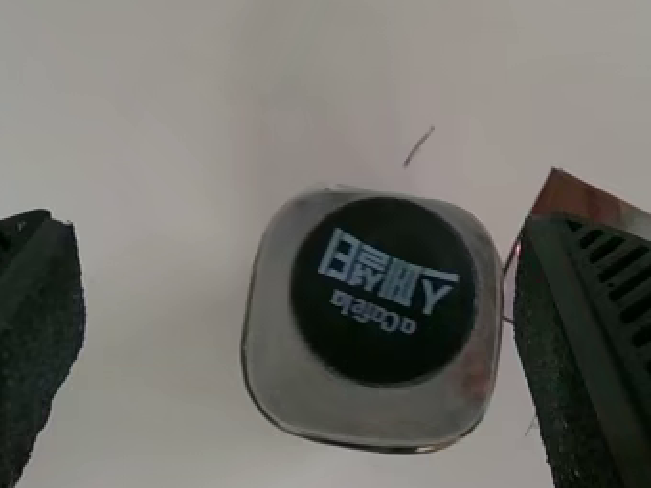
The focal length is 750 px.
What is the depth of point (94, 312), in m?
0.303
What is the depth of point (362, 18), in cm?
34.0
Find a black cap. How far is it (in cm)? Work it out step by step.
Location: (383, 276)
Edge pixels: (383, 198), (383, 383)
Size in the image = 383 − 198 = 185 px
True size ≈ 3.5 cm
Depth = focal length × true size ÷ size in the image = 750 × 3.5 ÷ 185 = 14.2 cm
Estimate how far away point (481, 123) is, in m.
0.328
